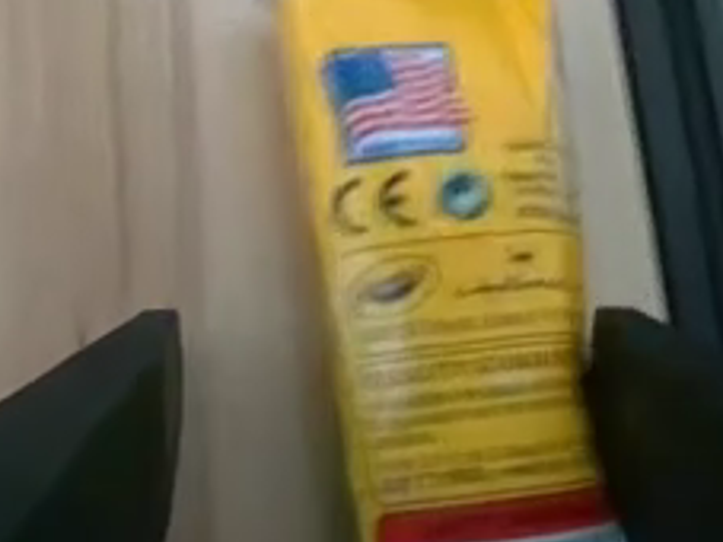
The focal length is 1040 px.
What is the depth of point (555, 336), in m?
0.103
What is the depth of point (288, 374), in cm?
11.4
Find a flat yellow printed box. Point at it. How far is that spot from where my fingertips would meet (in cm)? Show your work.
Where the fingertips would meet: pixel (394, 346), depth ≈ 11.0 cm
Flat yellow printed box: pixel (457, 377), depth ≈ 10.0 cm
Ahead = object depth - fingertip depth = 10.0 - 11.0 = -1.0 cm
Right of the fingertips ≈ 0.5 cm
Down from the fingertips ≈ 0.1 cm
Straight-line distance = √(ahead² + right² + down²) = √((-1.0)² + 0.5² + 0.1²) = 1.1 cm
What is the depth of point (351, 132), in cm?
10.7
